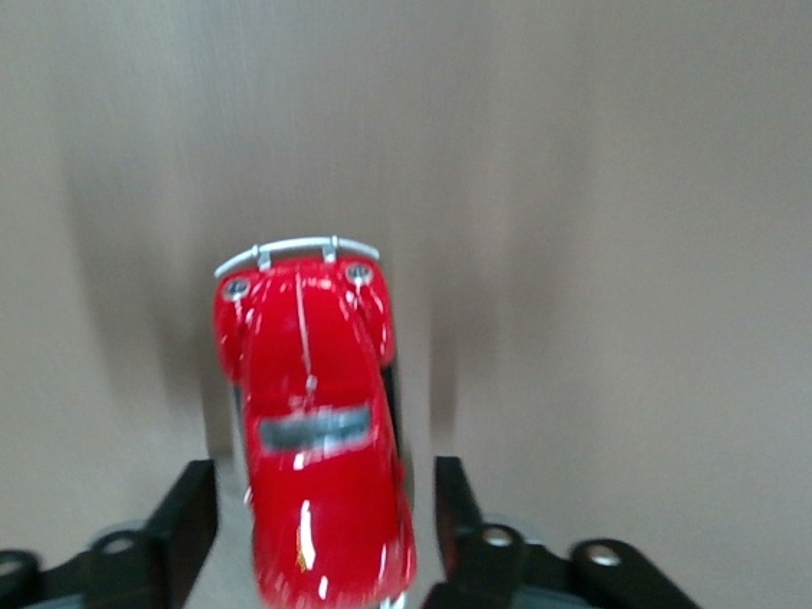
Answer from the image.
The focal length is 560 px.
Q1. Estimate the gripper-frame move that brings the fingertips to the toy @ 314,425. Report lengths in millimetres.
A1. left: 0; up: 31; back: 35

